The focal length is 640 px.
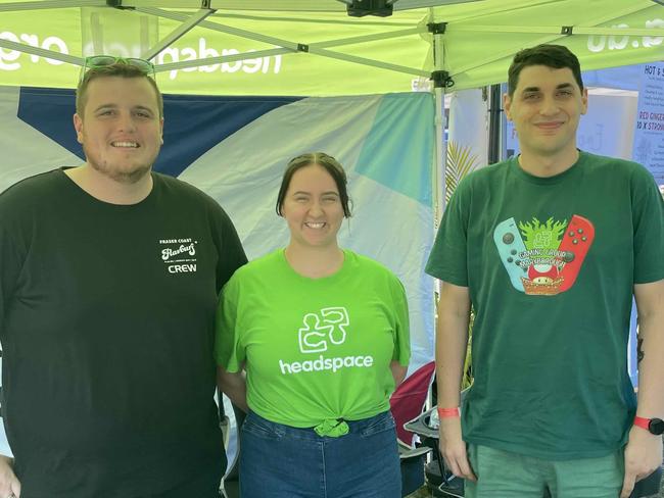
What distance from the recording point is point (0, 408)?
5.56 ft

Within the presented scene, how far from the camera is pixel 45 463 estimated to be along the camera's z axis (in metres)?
1.48

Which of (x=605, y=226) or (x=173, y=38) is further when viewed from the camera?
(x=173, y=38)

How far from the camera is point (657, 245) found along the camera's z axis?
146 centimetres

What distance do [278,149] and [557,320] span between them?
216 cm

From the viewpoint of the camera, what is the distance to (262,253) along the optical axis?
340cm

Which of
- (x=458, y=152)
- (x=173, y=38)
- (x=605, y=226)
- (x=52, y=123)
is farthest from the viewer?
(x=458, y=152)

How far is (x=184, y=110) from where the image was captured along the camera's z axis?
3.19m

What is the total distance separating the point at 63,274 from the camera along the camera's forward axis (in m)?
1.46

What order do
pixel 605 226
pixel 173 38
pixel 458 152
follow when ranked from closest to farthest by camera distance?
1. pixel 605 226
2. pixel 173 38
3. pixel 458 152

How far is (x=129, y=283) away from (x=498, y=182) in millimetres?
938

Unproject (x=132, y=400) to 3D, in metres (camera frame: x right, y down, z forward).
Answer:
(-0.47, 0.36, 1.51)

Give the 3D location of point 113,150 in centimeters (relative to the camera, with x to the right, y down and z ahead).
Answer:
(-52, -23, 151)

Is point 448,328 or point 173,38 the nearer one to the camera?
point 448,328

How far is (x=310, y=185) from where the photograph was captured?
1694mm

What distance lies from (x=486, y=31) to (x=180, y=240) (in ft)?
6.94

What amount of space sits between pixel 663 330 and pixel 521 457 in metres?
0.45

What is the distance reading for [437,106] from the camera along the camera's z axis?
136 inches

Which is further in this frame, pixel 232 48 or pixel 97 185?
pixel 232 48

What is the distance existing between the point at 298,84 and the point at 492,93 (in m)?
1.81

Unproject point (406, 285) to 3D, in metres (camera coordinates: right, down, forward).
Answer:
(0.42, 0.21, 3.63)

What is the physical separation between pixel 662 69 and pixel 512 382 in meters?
4.19

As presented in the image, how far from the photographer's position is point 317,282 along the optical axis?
1.66 metres
